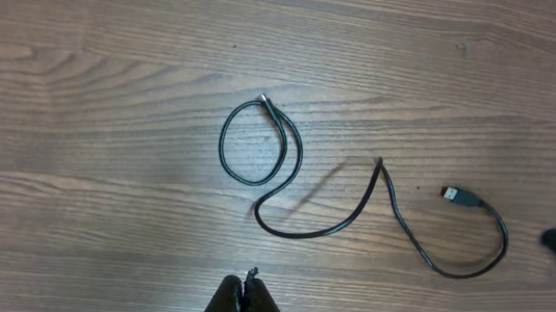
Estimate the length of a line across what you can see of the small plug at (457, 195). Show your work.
Physical size ≈ 4.8 cm
Endpoints: (442, 192), (482, 202)
Apparent size = √((482 - 442)² + (202 - 192)²) = 41 px
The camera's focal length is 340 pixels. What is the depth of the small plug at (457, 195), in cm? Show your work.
Distance from the camera = focal length × physical size / apparent size = 340 × 4.8 / 41 = 39.8 cm
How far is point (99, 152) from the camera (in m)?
0.335
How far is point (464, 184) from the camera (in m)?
0.385
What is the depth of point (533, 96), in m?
0.395
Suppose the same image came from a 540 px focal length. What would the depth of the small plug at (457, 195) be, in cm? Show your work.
Distance from the camera = focal length × physical size / apparent size = 540 × 4.8 / 41 = 63.2 cm
